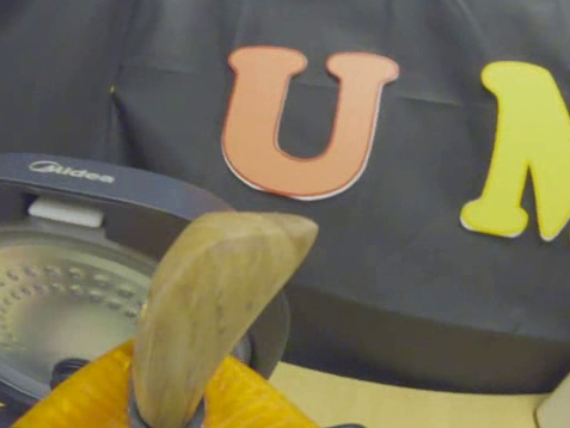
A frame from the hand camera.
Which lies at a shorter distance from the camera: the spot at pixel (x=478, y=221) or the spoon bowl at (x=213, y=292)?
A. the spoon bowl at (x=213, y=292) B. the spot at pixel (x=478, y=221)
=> A.
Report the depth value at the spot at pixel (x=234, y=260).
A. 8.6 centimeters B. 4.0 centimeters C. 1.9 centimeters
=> A.
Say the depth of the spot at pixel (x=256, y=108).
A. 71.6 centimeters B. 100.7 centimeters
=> A.
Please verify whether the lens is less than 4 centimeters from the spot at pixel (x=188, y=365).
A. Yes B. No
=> B.
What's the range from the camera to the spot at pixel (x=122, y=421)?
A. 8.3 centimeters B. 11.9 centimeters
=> A.
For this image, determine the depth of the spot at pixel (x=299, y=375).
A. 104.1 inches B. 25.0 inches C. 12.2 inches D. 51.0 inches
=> B.
